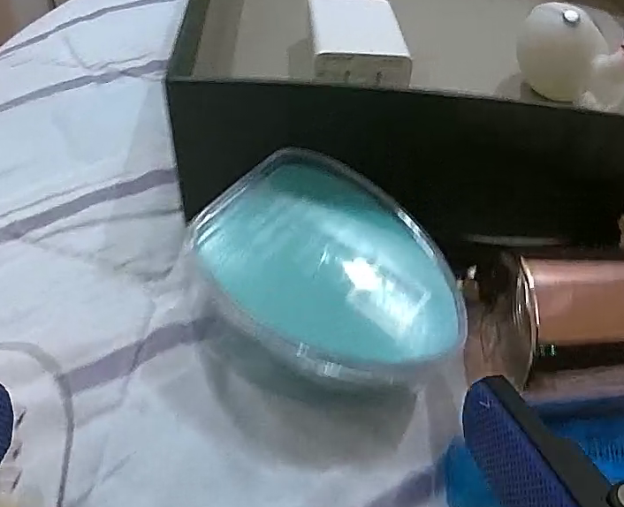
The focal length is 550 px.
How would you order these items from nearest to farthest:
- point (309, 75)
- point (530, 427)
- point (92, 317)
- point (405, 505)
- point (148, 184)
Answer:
1. point (530, 427)
2. point (405, 505)
3. point (92, 317)
4. point (148, 184)
5. point (309, 75)

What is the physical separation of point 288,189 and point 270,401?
0.055 metres

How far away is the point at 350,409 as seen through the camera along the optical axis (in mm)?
137

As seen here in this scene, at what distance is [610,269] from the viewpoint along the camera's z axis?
0.407ft

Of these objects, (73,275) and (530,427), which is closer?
(530,427)

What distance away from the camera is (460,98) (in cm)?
13.7

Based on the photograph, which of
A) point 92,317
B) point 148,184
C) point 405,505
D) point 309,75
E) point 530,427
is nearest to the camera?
point 530,427

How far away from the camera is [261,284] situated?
0.124 meters

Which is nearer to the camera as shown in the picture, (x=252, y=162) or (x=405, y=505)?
(x=405, y=505)

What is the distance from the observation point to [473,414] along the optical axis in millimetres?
110

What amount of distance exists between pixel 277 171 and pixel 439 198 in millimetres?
56

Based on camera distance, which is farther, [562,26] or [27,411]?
[562,26]

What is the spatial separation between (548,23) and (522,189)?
0.089 metres

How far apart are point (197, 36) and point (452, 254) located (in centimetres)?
10.9

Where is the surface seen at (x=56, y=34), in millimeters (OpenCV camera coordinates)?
(-126, -110, 236)

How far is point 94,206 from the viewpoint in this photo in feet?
0.554

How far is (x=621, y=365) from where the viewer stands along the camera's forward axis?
118mm

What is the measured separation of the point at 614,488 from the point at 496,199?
109 mm

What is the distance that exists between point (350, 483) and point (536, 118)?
10.9 centimetres

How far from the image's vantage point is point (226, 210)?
0.434ft

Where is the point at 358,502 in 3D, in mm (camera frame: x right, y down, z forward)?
(13, 60, 122)

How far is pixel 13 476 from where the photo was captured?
0.113m

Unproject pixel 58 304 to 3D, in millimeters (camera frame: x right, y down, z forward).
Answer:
(-73, 15, 145)
